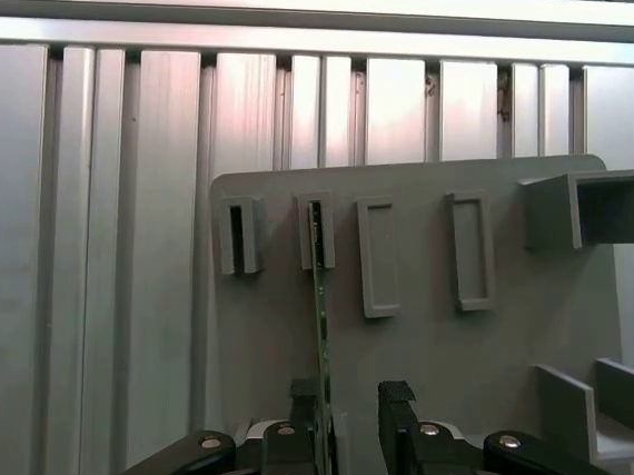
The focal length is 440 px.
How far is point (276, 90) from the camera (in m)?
0.24
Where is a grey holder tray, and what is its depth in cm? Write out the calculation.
Location: (471, 277)
Endpoints: (219, 336), (617, 313)
Span in pixels = √((617 - 219)² + (336 - 313)²) = 399 px
True span ≈ 20.6 cm
Distance from the camera = focal length × true span / span in pixels = 440 × 20.6 / 399 = 22.7 cm
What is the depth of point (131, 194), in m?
0.23
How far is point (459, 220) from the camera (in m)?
0.22
